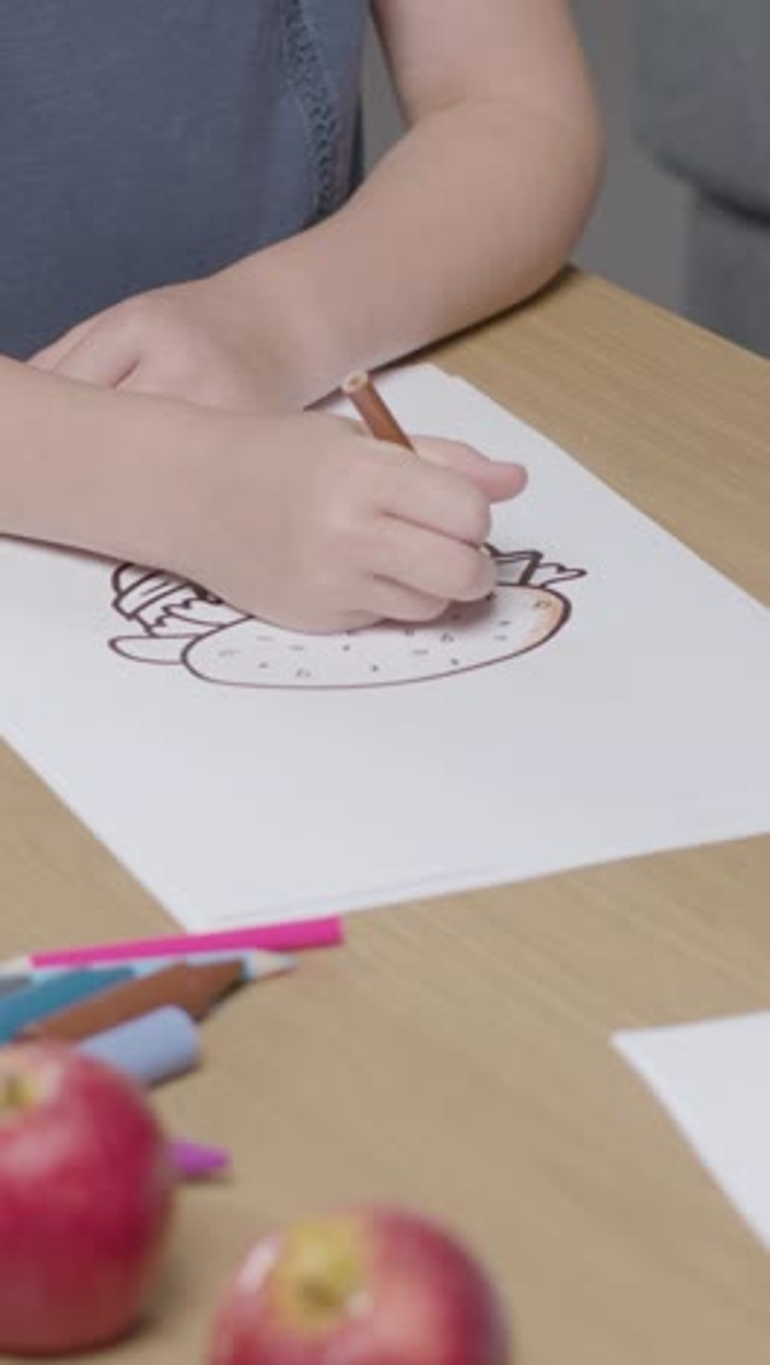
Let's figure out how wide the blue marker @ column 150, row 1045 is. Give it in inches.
approx. 0.7 in
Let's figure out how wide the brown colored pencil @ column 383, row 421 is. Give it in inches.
approx. 0.3 in
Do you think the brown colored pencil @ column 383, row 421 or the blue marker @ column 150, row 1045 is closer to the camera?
the blue marker
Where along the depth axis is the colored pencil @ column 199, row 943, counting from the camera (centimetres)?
approx. 116.7 cm
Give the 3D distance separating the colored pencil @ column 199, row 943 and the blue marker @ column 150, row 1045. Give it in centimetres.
approx. 5.6 cm
